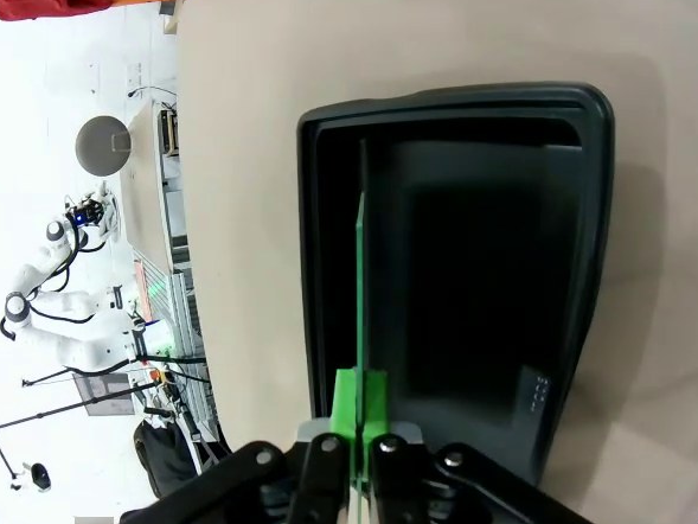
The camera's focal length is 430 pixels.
**Question:** From where this photo was taken, how far away is the tray at (473, 281)?
**Answer:** roughly 0.161 m

**Question:** From where this photo was taken, how far away is pixel (690, 163)?
**Answer:** roughly 0.089 m

**Question:** From where this photo was taken, how far away is pixel (642, 141)?
**Answer:** roughly 0.100 m

**Question:** From where this photo was taken, how far away is pixel (138, 499)?
**Answer:** roughly 2.523 m

**Question:** From where this photo was taken, how far away is pixel (85, 307)?
**Answer:** roughly 1.937 m

